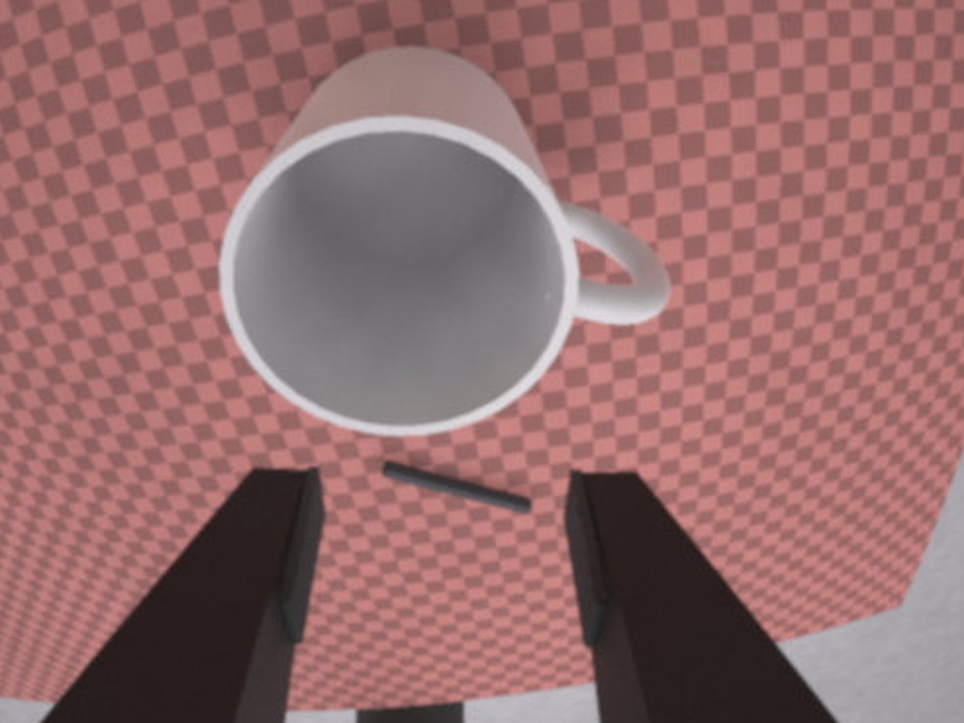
How far are the tips of the gripper jaws from the mug at <414, 251>?
Estimated at 0.158 meters.
How far are the tips of the gripper jaws from the driver bit at <455, 486>?
Estimated at 0.211 meters.
How far are the tips of the gripper jaws from the surface at <110, 253>?
Estimated at 0.204 meters.
How far are the tips of the gripper jaws from the surface at <855, 230>?
Estimated at 0.230 meters.
How far are the tips of the gripper jaws from the surface at <702, 406>?
Estimated at 0.223 meters.
